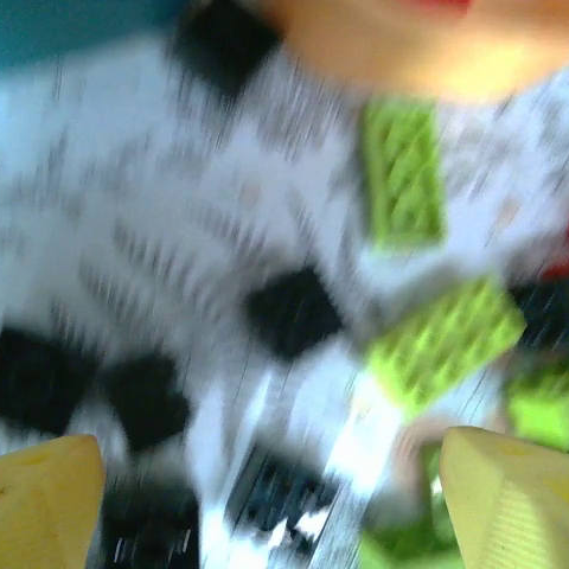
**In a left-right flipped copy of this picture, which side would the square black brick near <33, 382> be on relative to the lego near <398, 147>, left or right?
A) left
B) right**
B

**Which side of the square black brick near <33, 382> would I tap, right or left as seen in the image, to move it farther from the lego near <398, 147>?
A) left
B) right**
B

